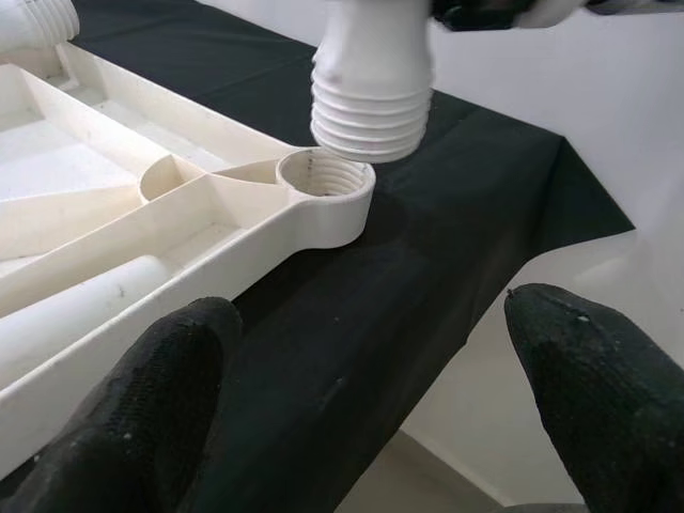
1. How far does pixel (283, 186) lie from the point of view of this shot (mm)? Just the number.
256
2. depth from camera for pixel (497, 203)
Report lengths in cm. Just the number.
38.0
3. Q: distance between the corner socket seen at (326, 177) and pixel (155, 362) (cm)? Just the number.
24.5
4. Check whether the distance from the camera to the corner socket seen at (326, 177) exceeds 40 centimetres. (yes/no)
no
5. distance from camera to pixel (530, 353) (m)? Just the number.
0.087
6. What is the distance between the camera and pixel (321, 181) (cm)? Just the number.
30.6
